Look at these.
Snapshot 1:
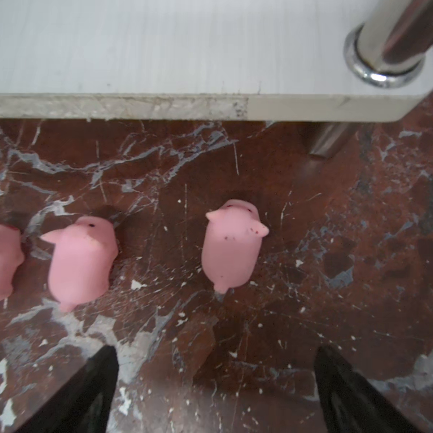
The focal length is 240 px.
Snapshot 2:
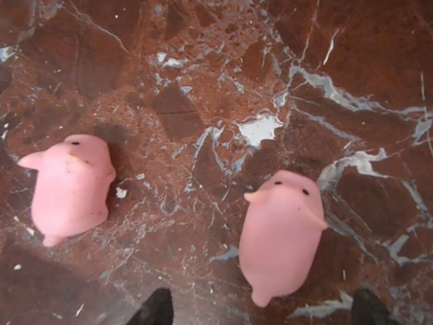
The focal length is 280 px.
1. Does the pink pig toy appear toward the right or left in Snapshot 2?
left
